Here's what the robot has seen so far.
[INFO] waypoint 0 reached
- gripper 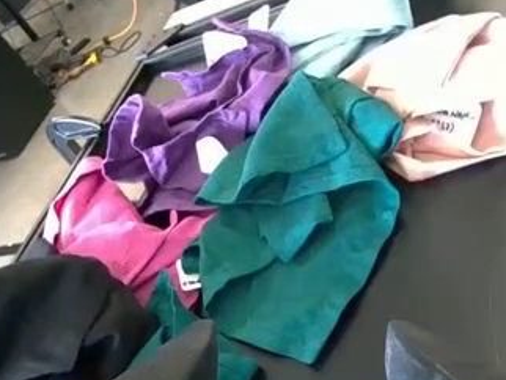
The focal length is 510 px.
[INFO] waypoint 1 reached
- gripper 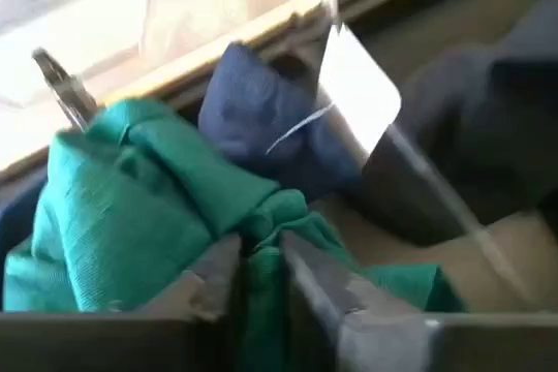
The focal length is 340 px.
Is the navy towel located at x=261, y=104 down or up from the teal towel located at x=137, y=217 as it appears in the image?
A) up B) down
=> A
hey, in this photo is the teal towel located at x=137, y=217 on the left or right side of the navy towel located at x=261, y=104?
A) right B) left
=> B
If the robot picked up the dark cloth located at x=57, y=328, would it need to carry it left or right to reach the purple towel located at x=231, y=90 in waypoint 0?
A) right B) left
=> A
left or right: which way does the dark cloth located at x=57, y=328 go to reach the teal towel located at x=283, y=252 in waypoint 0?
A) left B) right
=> B
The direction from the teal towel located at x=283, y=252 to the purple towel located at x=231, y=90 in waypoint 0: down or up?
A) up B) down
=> A
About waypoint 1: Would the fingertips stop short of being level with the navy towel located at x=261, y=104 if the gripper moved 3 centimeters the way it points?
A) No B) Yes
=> B
